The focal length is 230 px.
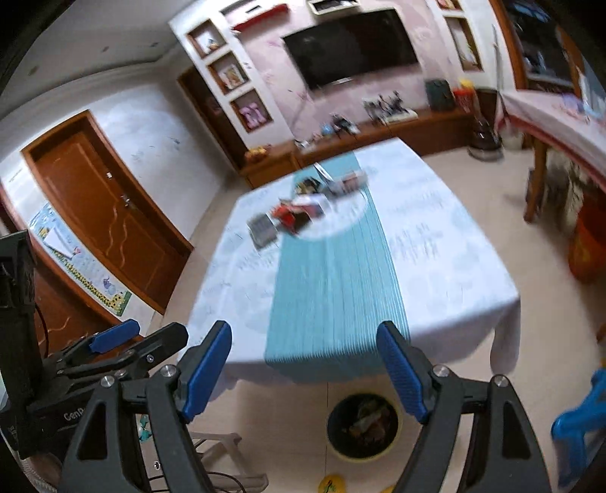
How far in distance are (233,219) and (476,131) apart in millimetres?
1984

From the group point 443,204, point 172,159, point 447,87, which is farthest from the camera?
point 172,159

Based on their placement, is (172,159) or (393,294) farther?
(172,159)

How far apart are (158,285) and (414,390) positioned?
2.544 m

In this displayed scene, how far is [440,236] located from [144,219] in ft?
8.540

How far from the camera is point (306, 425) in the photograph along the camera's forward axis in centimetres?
80.1

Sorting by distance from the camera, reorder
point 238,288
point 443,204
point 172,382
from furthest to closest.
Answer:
point 238,288, point 443,204, point 172,382

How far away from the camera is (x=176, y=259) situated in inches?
94.07

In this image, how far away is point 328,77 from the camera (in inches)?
62.58

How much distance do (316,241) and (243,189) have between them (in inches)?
112.36

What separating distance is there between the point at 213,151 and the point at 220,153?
212mm

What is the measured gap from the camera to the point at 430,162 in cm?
164.1

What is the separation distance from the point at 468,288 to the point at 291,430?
0.916 meters

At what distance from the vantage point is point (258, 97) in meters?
1.698

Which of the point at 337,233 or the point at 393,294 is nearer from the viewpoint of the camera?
the point at 393,294

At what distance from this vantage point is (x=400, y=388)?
8.6cm

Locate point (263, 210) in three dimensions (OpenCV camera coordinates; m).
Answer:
(-0.128, -0.159, 0.711)

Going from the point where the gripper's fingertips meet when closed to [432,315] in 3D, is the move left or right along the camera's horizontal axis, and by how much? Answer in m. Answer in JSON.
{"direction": "right", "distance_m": 0.179}

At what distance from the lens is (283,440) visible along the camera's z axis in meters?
0.782

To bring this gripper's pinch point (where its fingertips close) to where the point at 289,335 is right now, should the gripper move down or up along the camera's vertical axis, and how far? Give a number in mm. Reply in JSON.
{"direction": "down", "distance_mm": 85}

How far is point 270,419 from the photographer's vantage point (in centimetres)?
87.2

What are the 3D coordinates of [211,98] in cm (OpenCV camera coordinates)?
(-145.4, -255.8, 276.2)

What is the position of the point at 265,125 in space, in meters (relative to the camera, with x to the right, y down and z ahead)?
(-0.360, -1.276, 1.900)

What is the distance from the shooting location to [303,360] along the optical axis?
13.19 inches

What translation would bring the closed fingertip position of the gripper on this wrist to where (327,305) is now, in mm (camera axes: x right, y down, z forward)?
(37, 36, 249)

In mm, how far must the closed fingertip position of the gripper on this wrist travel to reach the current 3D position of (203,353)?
60

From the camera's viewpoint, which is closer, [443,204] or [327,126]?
[443,204]
